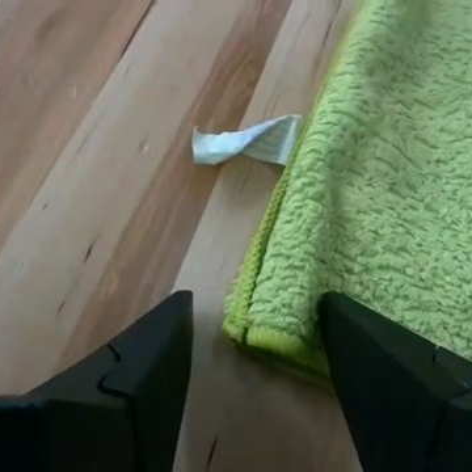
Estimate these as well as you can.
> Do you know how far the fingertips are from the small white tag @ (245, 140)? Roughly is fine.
Roughly 2 inches.
